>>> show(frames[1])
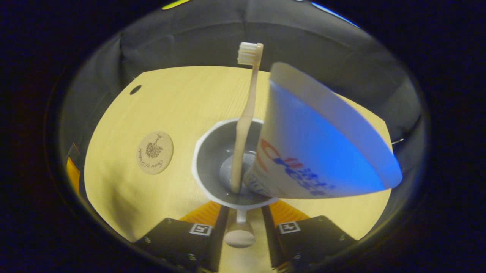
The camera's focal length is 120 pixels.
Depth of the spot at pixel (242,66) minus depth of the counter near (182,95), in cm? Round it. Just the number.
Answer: 8
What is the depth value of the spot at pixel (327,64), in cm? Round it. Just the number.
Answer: 22
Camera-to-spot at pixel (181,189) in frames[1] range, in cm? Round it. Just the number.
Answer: 16
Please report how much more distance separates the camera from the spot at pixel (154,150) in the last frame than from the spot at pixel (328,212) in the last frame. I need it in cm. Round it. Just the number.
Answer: 5
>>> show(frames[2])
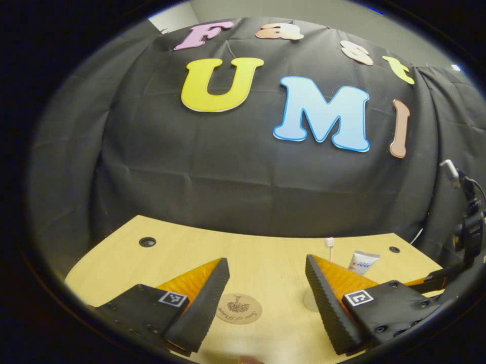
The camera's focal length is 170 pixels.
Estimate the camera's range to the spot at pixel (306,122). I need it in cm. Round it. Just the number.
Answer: 59
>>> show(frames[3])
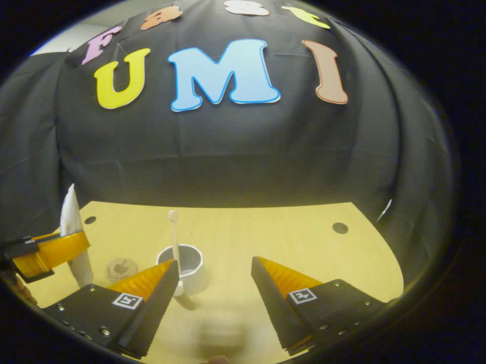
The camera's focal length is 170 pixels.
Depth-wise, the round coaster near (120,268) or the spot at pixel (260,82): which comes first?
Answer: round coaster near (120,268)
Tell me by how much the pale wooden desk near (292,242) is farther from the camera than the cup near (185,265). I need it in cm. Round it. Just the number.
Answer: 10
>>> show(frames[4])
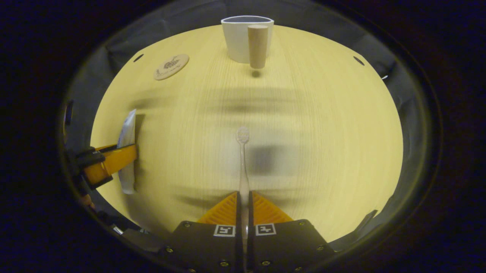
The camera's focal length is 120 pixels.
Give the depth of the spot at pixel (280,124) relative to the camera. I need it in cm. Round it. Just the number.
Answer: 16
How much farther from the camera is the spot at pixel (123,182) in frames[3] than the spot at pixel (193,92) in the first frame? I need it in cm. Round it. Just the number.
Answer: 30
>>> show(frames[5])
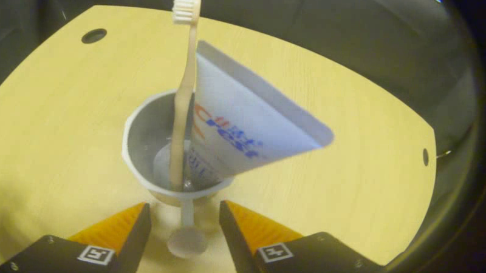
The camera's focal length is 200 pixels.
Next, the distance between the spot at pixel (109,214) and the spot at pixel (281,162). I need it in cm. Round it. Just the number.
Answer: 24
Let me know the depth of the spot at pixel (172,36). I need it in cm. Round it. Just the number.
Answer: 32
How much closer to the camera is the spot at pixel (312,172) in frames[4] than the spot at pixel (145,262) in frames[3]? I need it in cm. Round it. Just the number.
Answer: 14
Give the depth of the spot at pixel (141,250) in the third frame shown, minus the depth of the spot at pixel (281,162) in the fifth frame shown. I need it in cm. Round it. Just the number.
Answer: 5
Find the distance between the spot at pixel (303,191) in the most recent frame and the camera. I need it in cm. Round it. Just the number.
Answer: 26
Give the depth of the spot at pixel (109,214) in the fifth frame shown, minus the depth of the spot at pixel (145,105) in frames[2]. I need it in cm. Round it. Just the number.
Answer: -43
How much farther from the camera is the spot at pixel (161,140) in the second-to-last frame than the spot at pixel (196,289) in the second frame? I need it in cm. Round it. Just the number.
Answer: 8
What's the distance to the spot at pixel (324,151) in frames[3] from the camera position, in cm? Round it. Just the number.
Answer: 49
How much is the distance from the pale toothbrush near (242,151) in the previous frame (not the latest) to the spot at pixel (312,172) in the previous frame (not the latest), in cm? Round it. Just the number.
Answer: 10
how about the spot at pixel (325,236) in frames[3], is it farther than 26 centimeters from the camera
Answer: Yes.
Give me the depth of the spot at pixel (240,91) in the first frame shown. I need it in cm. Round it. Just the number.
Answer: 26
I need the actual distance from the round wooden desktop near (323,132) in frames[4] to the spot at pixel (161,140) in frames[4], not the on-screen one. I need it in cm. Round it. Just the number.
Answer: 24
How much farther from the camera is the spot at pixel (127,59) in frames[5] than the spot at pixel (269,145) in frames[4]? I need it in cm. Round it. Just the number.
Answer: 12
